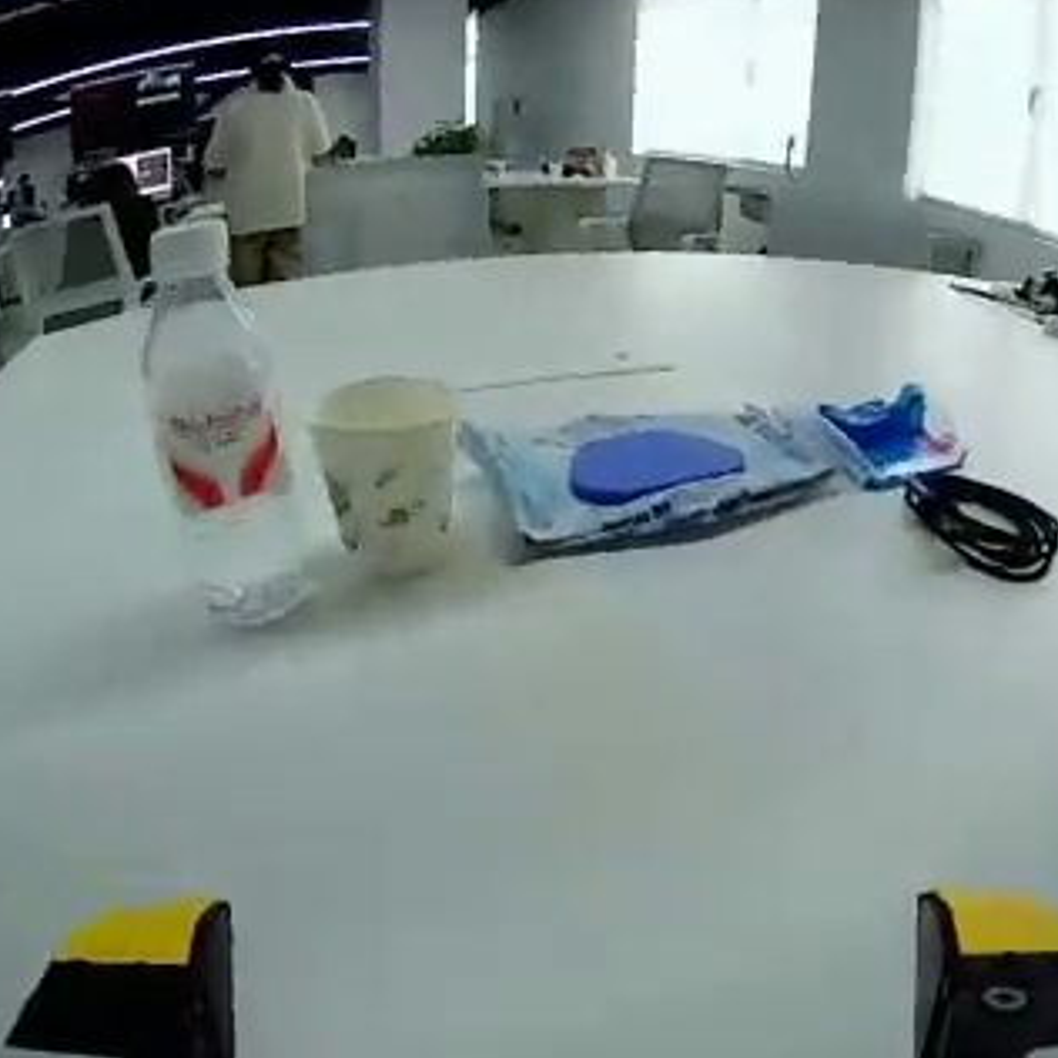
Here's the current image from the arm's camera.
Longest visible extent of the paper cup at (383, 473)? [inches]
around 3.7in
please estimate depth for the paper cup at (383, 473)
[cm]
around 29.5cm
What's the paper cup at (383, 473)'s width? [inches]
around 2.3in
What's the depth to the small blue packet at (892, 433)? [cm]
around 48.0cm
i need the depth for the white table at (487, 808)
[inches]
around 9.0in
